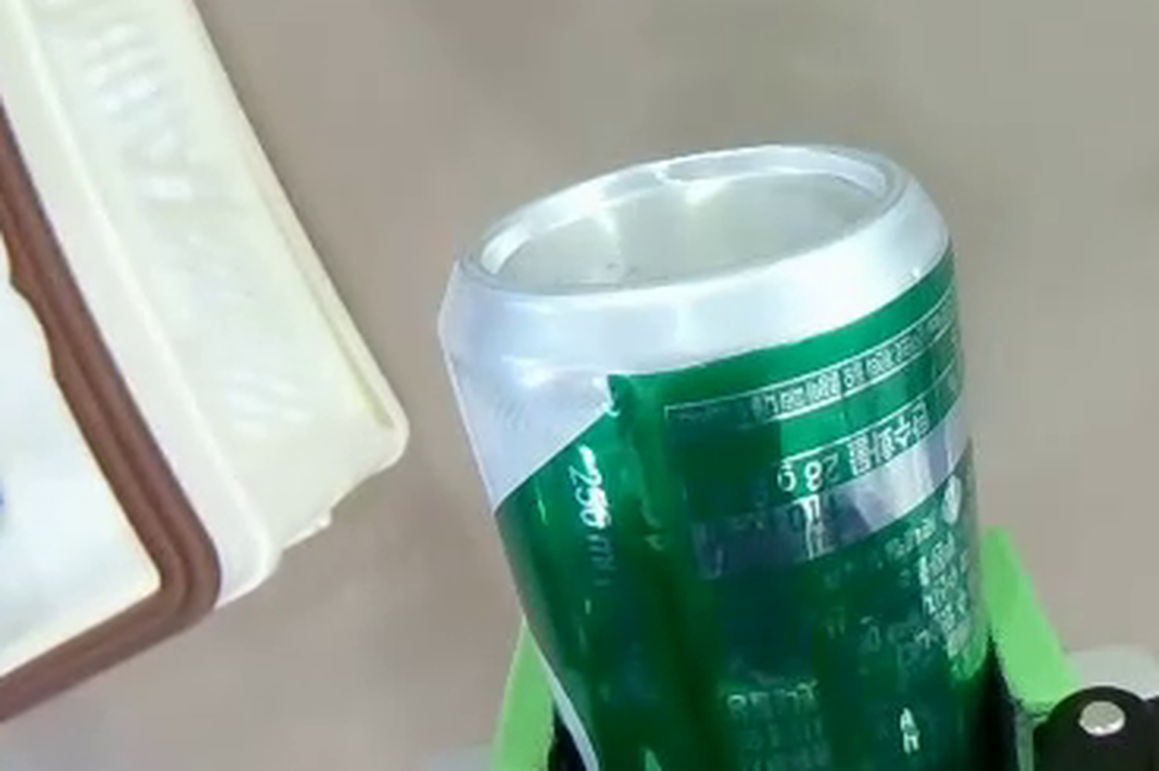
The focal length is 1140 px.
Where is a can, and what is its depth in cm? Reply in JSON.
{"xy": [707, 347], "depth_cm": 8.9}
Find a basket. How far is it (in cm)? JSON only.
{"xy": [14, 237], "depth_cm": 25.6}
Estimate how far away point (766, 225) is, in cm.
10.9
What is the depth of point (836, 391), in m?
0.092
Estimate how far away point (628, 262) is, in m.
0.110
